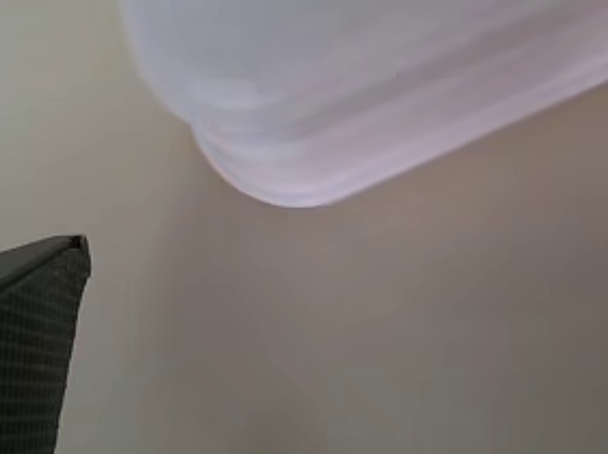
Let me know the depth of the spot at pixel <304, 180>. 0.117 m or so.
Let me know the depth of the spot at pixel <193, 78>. 0.099 m or so.
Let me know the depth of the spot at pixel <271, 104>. 0.097 m or so.
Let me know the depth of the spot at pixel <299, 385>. 0.111 m or so.
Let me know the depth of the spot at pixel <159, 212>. 0.127 m or so.
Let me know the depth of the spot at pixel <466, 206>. 0.120 m or so.
